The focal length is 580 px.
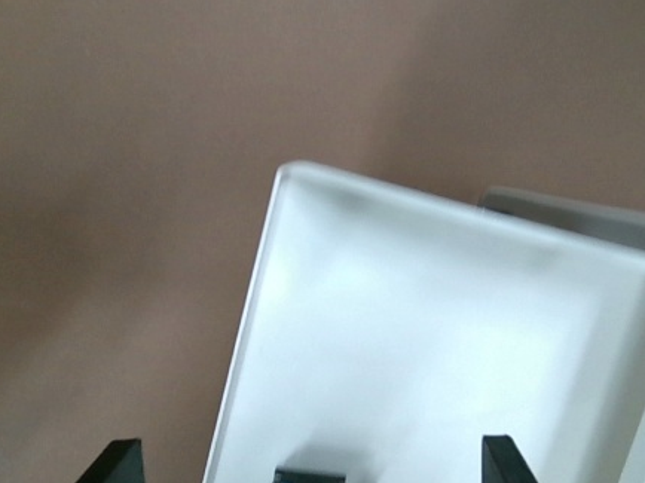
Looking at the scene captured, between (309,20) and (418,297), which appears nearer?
(418,297)

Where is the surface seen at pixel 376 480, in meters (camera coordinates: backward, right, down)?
(-0.262, 0.025, 0.110)

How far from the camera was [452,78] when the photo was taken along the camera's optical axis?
0.379 metres

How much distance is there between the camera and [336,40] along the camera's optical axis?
0.371 metres

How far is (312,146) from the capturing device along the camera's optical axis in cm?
38.2

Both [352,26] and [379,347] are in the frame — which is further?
[352,26]

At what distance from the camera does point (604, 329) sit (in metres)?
0.254

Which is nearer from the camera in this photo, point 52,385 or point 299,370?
point 299,370

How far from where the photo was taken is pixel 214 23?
14.35 inches

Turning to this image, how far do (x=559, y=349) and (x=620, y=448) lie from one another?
56mm

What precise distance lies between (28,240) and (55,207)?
2.8cm

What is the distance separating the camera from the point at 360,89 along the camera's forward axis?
37.7 cm

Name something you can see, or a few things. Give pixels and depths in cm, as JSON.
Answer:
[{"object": "drawer floor", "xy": [437, 327], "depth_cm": 25.1}]

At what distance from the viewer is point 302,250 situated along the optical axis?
0.791 feet

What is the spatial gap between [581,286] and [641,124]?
8.11 inches

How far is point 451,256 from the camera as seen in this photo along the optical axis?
9.66 inches

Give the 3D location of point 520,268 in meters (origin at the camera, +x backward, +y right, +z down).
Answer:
(-0.248, 0.087, 0.012)

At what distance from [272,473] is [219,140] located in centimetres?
21.2
